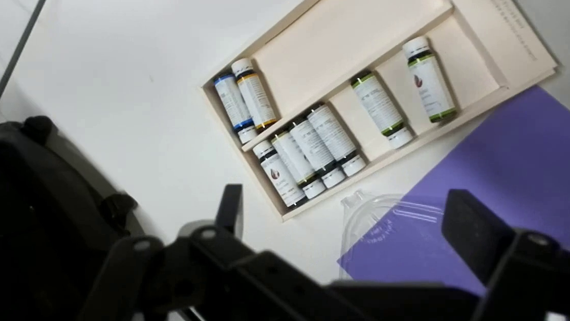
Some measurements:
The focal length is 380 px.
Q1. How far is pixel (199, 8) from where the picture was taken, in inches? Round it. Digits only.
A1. 17

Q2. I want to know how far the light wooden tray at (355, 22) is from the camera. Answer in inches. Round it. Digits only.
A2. 15

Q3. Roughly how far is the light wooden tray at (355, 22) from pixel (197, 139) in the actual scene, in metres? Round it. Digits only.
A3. 0.23

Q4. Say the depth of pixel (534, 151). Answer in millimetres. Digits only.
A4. 354

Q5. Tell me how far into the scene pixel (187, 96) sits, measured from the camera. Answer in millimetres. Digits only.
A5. 455

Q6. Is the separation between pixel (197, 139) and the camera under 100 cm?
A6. Yes.

